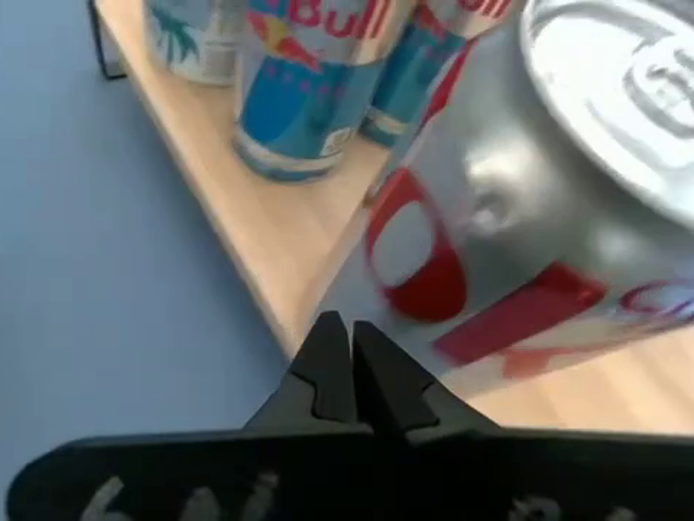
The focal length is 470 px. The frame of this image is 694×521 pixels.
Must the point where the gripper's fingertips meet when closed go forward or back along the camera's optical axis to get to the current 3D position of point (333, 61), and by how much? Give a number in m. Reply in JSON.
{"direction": "forward", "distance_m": 0.031}

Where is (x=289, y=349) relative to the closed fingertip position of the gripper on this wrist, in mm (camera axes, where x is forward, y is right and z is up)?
(70, -23, -15)

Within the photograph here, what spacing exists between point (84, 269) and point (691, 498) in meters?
0.227

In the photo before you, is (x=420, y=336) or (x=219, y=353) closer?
(x=420, y=336)

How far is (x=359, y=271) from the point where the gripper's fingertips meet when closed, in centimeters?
1.9

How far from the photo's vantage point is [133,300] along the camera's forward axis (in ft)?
0.690

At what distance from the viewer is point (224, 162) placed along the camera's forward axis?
0.194 meters

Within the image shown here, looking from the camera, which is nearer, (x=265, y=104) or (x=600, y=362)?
(x=265, y=104)

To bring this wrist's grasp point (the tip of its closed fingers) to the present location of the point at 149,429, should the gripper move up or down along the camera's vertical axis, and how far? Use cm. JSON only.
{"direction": "down", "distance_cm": 5.0}

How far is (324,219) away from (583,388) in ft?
0.421

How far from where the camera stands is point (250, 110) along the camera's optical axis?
16.8 centimetres

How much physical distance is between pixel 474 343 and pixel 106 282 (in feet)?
0.577

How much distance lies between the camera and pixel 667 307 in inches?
3.32

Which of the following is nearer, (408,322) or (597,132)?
(597,132)

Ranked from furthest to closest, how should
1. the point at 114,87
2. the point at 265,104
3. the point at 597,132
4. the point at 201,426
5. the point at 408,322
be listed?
1. the point at 114,87
2. the point at 201,426
3. the point at 265,104
4. the point at 408,322
5. the point at 597,132

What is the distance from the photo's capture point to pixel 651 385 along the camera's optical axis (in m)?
0.213

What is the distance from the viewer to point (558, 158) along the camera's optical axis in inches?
3.08

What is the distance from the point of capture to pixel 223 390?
20.2cm

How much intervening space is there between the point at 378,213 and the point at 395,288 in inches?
0.71

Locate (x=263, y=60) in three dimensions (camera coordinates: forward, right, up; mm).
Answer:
(147, -27, 64)

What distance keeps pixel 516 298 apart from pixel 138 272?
183 mm

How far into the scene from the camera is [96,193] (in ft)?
0.732

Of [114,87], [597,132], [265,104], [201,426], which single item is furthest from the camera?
[114,87]

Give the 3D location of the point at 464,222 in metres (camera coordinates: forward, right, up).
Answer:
(0.086, 0.021, 0.007)

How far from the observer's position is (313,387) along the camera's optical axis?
7.1 cm

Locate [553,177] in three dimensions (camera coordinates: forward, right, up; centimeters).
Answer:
(7.9, 3.3, 1.3)

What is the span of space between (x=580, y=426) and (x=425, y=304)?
0.425 feet
